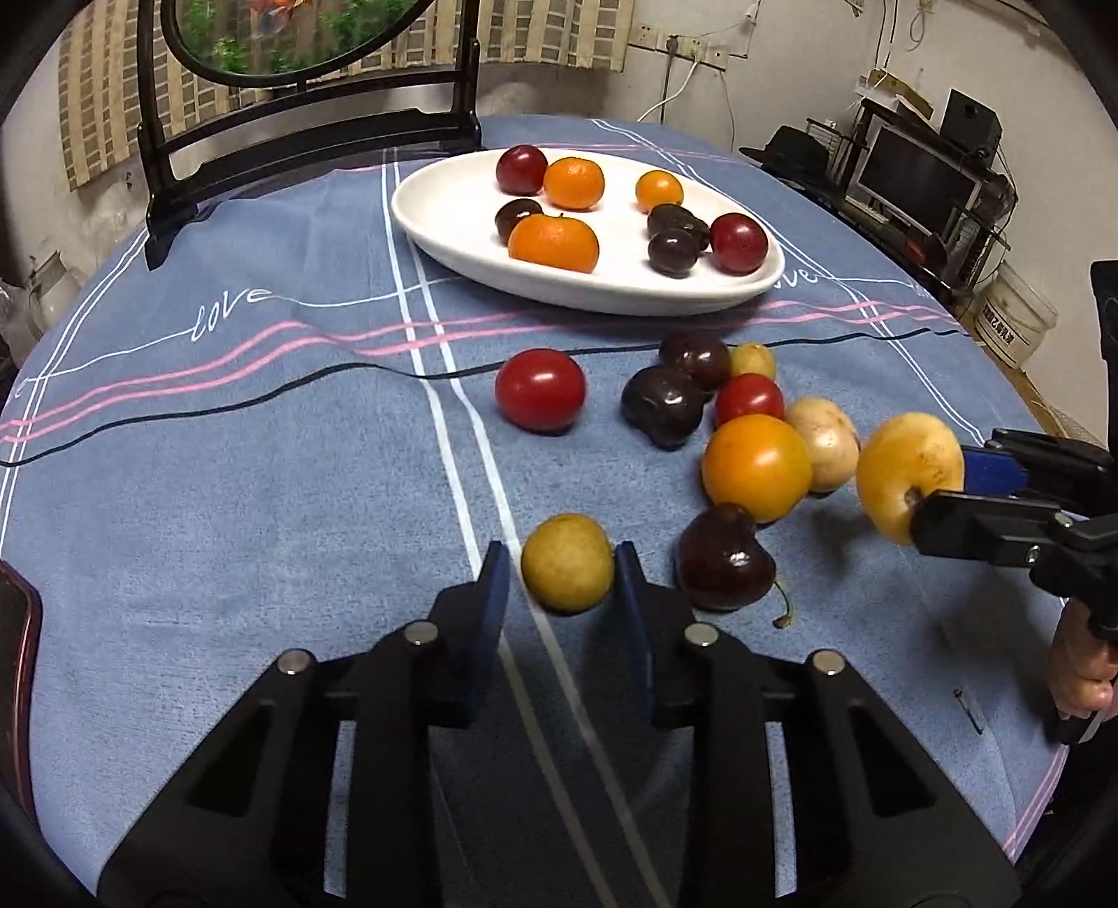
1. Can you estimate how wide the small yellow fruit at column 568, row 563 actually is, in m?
0.025m
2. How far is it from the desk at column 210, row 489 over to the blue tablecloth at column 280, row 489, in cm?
3.4cm
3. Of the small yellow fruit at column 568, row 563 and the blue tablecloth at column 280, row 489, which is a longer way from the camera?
the blue tablecloth
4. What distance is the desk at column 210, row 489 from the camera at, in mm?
124mm
